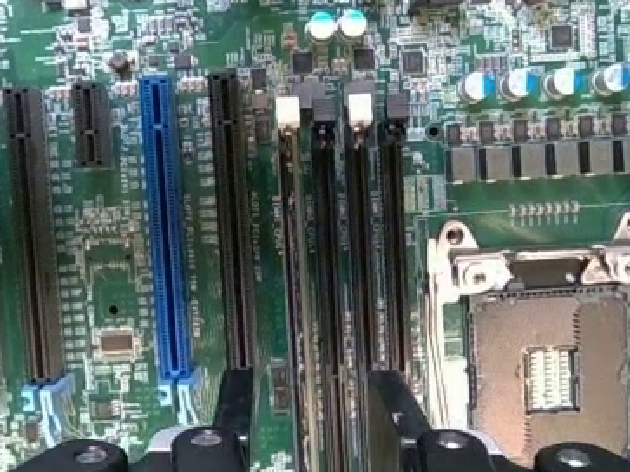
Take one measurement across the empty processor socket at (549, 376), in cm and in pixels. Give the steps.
True span ≈ 4.7 cm
Edges: (476, 379), (627, 374)
Span in pixels = √((627 - 476)² + (379 - 374)²) = 151 px
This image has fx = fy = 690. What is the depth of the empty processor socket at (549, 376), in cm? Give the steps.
Depth = focal length × true span / span in pixels = 690 × 4.7 / 151 = 21.5 cm
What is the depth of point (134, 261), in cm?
21.4
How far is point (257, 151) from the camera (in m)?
0.21
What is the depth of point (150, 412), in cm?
21.6
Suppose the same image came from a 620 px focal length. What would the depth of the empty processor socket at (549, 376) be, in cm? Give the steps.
Depth = focal length × true span / span in pixels = 620 × 4.7 / 151 = 19.3 cm
